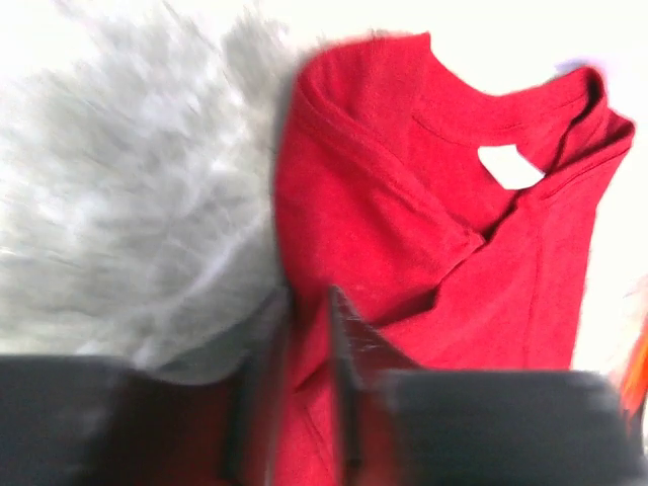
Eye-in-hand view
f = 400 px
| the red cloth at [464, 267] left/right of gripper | Right |
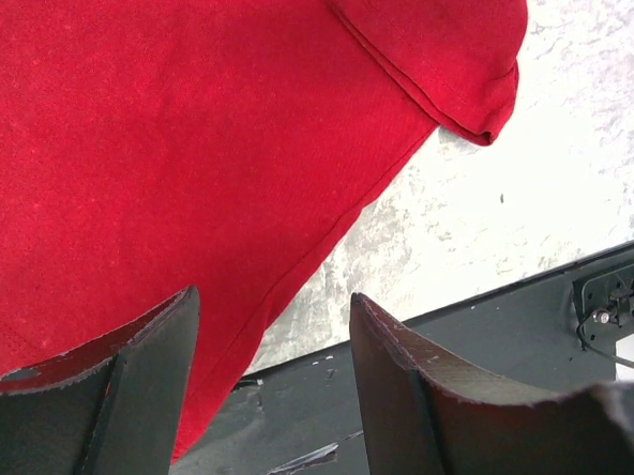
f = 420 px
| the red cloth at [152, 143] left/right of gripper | Left |
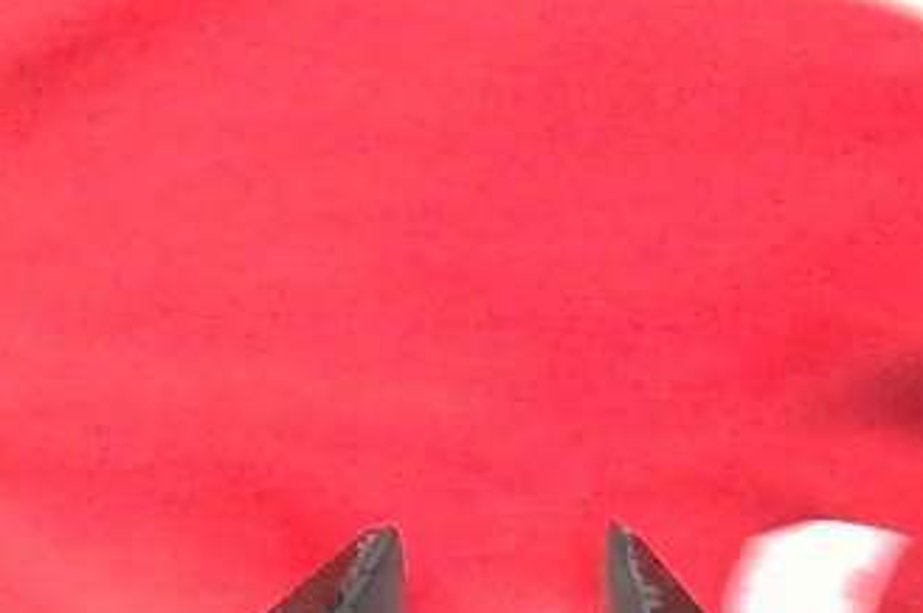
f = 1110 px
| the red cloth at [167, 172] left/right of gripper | Left |
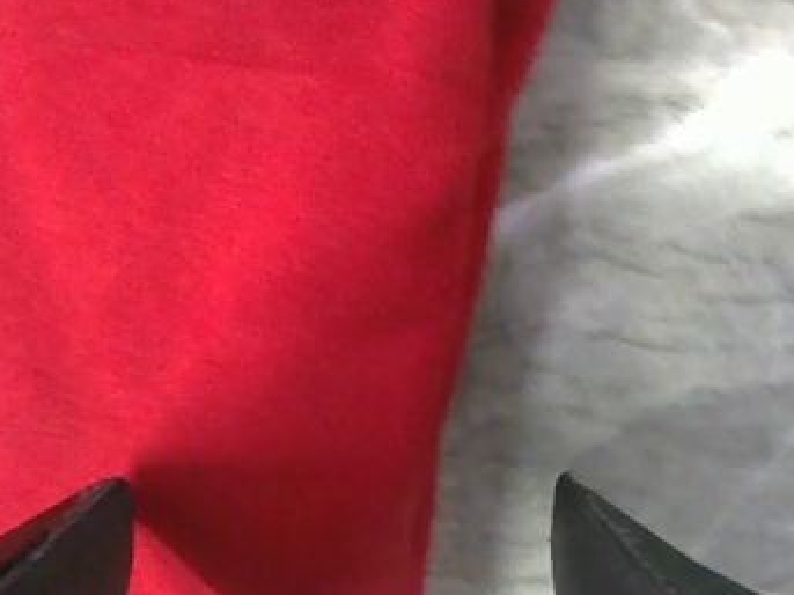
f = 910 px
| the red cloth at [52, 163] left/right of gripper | Left |
